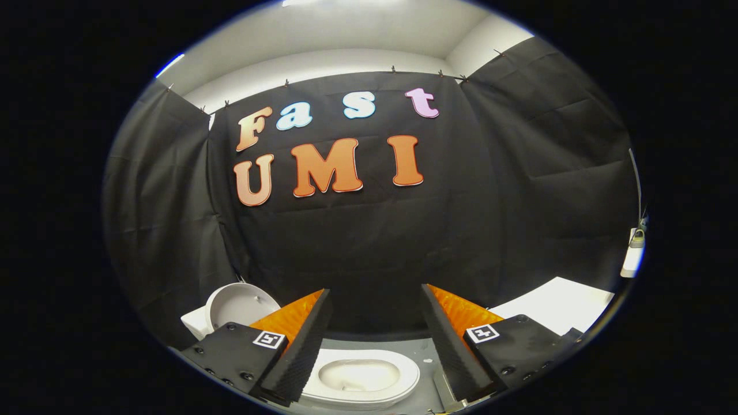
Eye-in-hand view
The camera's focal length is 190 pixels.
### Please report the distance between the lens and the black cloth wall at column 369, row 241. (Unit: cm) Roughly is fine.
Measured from the camera, the black cloth wall at column 369, row 241 is 102cm away.

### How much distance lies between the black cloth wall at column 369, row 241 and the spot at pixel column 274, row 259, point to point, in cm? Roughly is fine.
Taking depth into account, the black cloth wall at column 369, row 241 and the spot at pixel column 274, row 259 are 62cm apart.

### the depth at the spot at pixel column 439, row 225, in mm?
Looking through the camera, the spot at pixel column 439, row 225 is about 1011mm away.

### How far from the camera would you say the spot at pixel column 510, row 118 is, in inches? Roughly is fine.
Along the camera's viewing axis, the spot at pixel column 510, row 118 is 34in out.

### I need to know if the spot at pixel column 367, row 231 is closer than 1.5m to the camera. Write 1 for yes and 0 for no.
1

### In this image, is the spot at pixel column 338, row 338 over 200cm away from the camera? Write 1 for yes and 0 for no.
0

